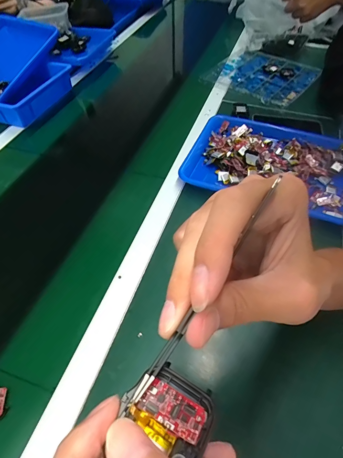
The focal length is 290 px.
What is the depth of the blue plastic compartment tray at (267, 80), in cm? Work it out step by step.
Endpoints: (201, 79), (320, 70)
True span ≈ 36.7 cm
Apparent span = √((320 - 201)² + (79 - 70)²) = 119 px
Depth = focal length × true span / apparent span = 290 × 36.7 / 119 = 89.4 cm
